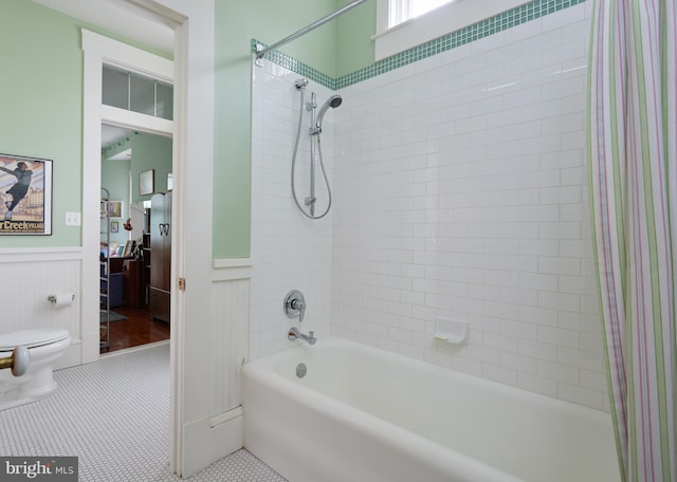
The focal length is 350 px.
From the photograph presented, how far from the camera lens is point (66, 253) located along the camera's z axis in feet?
9.30

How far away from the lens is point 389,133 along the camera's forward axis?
2045 millimetres

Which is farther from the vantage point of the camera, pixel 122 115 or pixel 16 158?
pixel 122 115

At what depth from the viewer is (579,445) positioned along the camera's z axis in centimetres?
135

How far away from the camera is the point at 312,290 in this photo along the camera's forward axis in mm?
2248

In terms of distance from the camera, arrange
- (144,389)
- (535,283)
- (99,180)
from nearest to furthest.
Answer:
(535,283), (144,389), (99,180)

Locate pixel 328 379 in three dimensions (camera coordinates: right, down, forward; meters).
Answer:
(-0.06, 0.85, 2.11)

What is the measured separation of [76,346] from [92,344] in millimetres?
114

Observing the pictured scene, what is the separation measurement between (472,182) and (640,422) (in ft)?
3.74

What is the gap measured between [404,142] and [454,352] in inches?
46.3

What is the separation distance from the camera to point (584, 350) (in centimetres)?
141

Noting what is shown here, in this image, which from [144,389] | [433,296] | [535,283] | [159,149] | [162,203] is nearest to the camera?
[535,283]

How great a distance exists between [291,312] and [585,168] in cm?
162

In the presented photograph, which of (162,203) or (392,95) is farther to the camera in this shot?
(162,203)

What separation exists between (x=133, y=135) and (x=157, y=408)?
5.05m

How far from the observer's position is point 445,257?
1812 millimetres

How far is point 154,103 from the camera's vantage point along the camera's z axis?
3.44m

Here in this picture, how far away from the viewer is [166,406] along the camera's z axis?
7.38 feet

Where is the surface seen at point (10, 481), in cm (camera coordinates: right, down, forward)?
(-143, 105, 151)

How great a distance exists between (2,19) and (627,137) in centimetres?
387

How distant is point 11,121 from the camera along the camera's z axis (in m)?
2.58

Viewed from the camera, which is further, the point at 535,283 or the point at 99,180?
the point at 99,180

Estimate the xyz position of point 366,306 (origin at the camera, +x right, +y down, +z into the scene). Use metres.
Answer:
(0.18, 0.41, 2.17)
